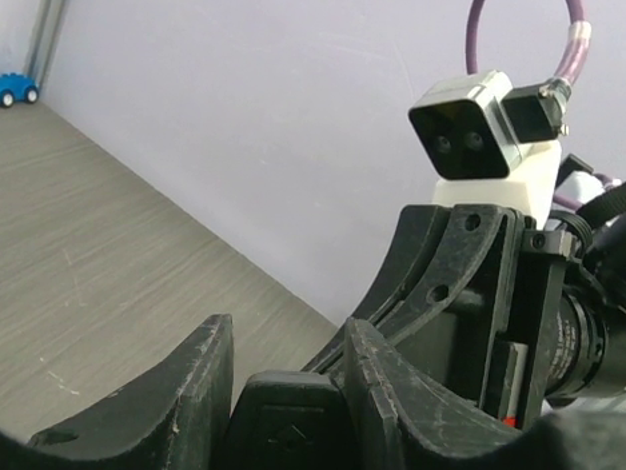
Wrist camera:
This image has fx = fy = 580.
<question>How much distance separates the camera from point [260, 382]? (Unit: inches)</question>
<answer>4.3 inches</answer>
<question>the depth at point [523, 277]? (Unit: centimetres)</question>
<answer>23.1 centimetres</answer>
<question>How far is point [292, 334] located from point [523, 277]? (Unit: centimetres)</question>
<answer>60.5 centimetres</answer>
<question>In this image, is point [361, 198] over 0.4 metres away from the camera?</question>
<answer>yes</answer>
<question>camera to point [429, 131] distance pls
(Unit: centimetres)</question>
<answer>25.8 centimetres</answer>
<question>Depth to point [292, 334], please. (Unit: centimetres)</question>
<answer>81.3 centimetres</answer>
